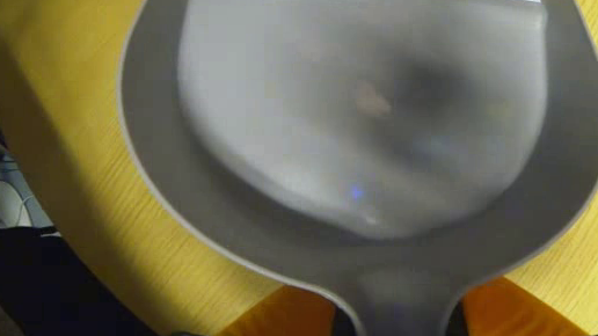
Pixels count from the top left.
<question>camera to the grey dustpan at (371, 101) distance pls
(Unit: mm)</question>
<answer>I'd say 165 mm.</answer>
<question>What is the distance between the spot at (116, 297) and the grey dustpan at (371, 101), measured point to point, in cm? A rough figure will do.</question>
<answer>They're about 21 cm apart.</answer>
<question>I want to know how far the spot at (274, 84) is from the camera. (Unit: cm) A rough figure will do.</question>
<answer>17 cm from the camera.</answer>
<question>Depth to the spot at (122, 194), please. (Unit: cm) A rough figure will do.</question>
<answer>Depth: 21 cm.</answer>
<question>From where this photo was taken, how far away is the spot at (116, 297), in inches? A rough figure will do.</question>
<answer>Depth: 8 in.</answer>
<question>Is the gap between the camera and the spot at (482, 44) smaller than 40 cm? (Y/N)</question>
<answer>Y.</answer>
